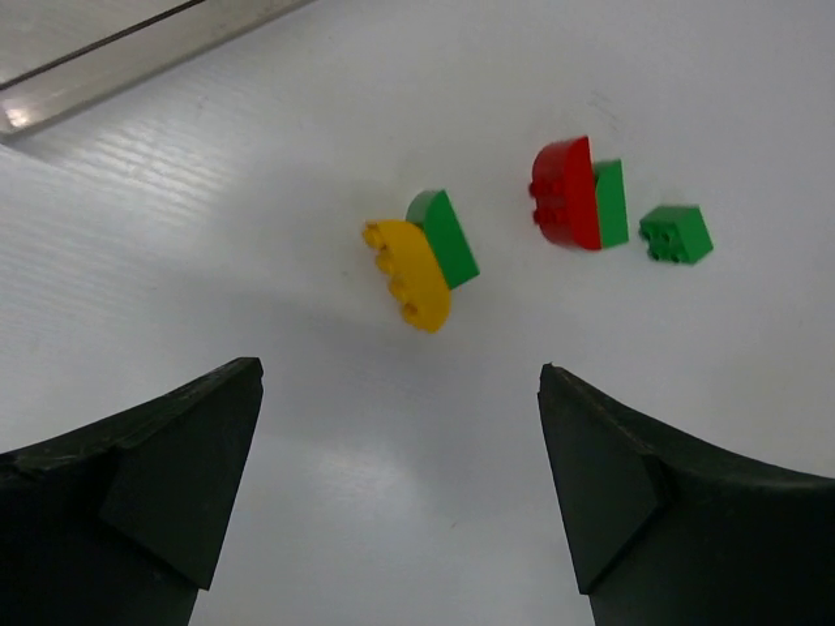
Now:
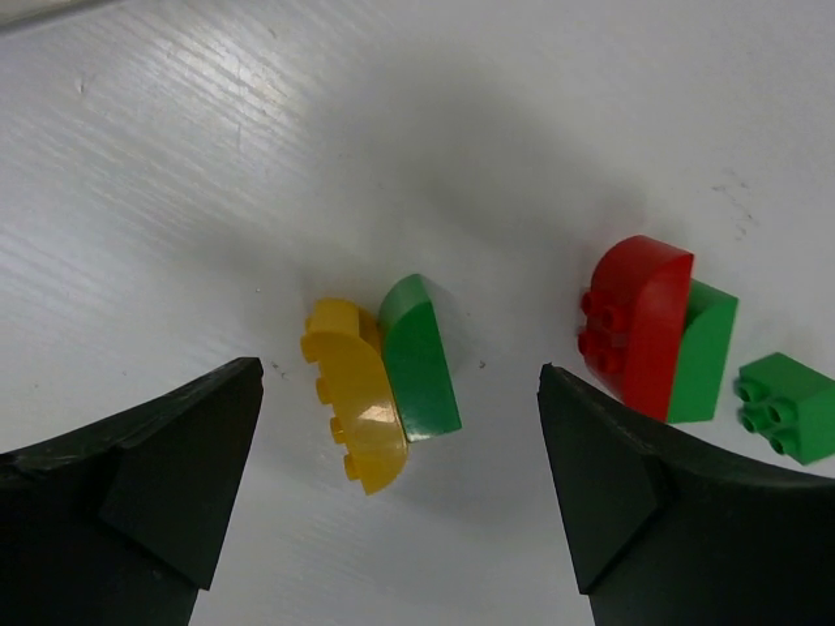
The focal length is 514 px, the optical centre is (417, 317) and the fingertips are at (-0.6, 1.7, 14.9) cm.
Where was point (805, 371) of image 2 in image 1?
[677, 207]
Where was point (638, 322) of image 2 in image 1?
[568, 189]
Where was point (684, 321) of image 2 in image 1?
[594, 182]
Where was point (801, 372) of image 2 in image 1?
[675, 209]
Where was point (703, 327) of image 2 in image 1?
[606, 182]
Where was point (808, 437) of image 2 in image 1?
[689, 245]
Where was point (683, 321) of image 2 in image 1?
[594, 181]
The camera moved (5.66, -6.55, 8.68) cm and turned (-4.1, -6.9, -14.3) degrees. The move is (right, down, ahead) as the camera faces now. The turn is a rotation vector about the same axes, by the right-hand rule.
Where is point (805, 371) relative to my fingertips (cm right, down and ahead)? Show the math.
In image 1: (677, 207)
Lens distortion: small
Corrected for the turn = (677, 207) rotated by (4.1, 6.9, 14.3) degrees = (791, 241)
Parallax in y = 241 − 371 = -130 px
Pixels from centre = 241 − 317 = -76 px
Depth = (focal length × move down − pixels from centre × move ahead) / parallax = (514 × (-6.55) − (-76) × 8.68) / (-130) = (-3366.7 − (-659.68)) / (-130) = -2707.02 / (-130) = 20.8 cm
Right of the camera ≈ 15.9 cm
Down from the camera ≈ 2.2 cm
From the fingertips = (right, down, depth) − fingertips = (15.9, 2.2, 20.8) − (-0.6, 1.7, 14.9) = (16.5, 0.5, 5.9) cm
Between the fingers? no
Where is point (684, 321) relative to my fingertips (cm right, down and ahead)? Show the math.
In image 1: (594, 182)
Lens distortion: small
Corrected for the turn = (594, 182) rotated by (4.1, 6.9, 14.3) degrees = (706, 194)
Parallax in y = 194 − 321 = -127 px
Pixels from centre = 194 − 317 = -123 px
Depth = (focal length × move down − pixels from centre × move ahead) / parallax = (514 × (-6.55) − (-123) × 8.68) / (-127) = (-3366.7 − (-1067.64)) / (-127) = -2299.06 / (-127) = 18.1 cm
Right of the camera = (x − centre x) × depth / focal length = (684 − 417) × 18.1 / 514 = 9.4 cm
Down from the camera = (y − centre y) × depth / focal length = (321 − 317) × 18.1 / 514 = 0.1 cm
From the fingertips = (right, down, depth) − fingertips = (9.4, 0.1, 18.1) − (-0.6, 1.7, 14.9) = (10.0, -1.6, 3.2) cm
Between the fingers? no
